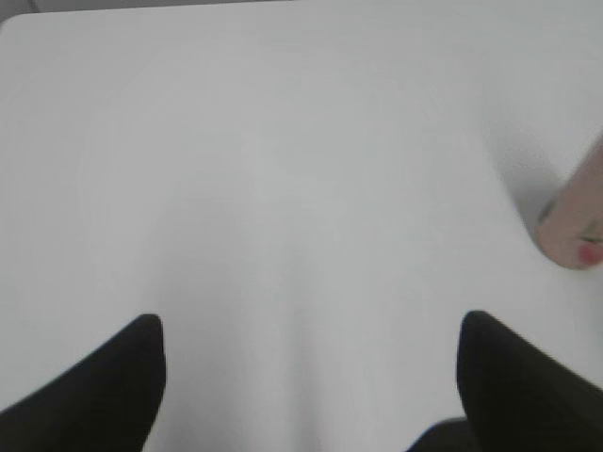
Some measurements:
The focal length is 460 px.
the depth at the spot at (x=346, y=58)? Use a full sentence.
The distance between the lens and the spot at (x=346, y=58) is 56.2 centimetres.
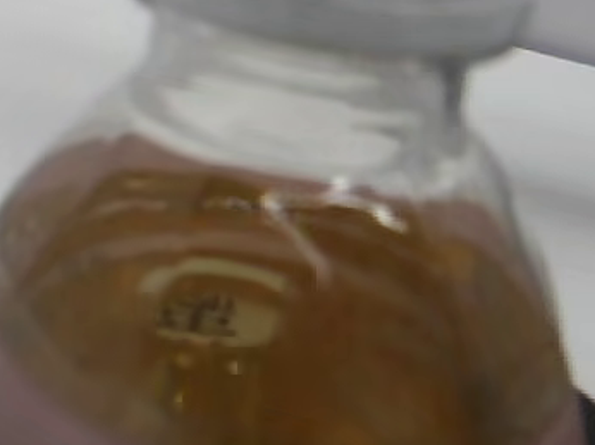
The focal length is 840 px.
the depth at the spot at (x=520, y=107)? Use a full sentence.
The distance between the lens and the spot at (x=520, y=107) is 44.9 centimetres.
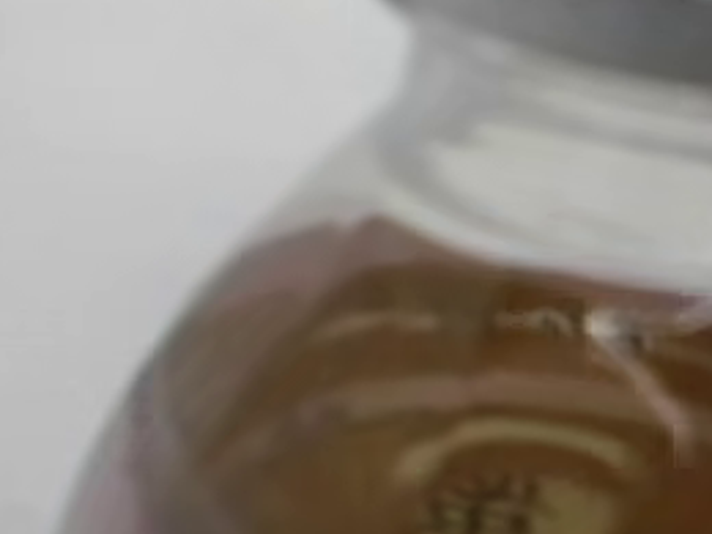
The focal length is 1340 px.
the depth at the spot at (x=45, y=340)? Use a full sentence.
The distance between the lens and the spot at (x=45, y=340) is 32.0 centimetres.
